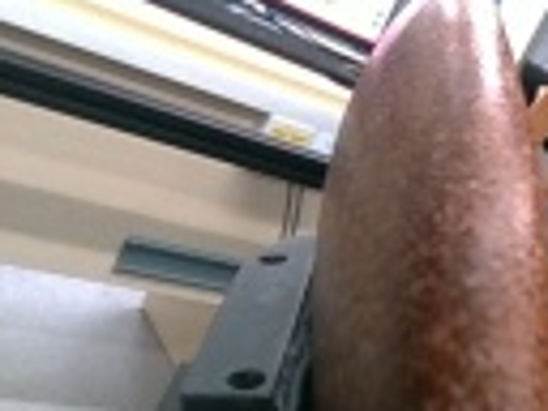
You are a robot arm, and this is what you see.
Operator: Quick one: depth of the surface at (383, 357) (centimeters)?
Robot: 7.4cm.
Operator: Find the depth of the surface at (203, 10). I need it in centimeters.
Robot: It's about 153.4cm away.
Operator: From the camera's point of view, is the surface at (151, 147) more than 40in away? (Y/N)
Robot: Y
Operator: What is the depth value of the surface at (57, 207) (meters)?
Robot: I'd say 1.418m.
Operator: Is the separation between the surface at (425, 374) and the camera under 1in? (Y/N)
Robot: N
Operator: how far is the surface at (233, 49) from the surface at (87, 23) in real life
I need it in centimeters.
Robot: The distance is about 28.7cm.
